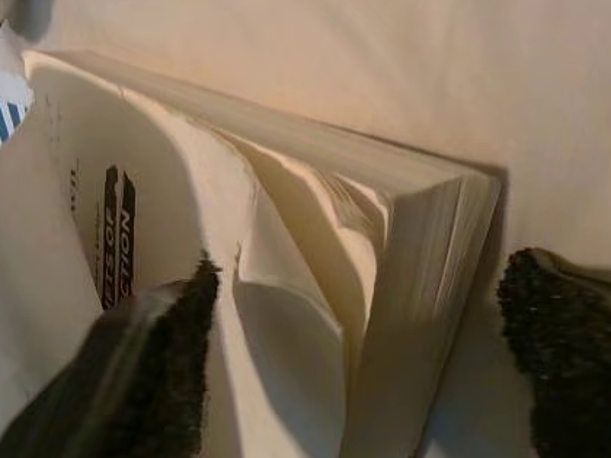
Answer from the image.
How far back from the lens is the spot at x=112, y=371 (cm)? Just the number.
7
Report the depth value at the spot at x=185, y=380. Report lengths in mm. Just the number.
82
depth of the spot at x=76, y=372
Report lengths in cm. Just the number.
7
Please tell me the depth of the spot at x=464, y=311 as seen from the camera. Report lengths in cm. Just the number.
11
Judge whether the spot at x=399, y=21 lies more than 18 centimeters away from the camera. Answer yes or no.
No.
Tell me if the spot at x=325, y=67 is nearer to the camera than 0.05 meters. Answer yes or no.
No.
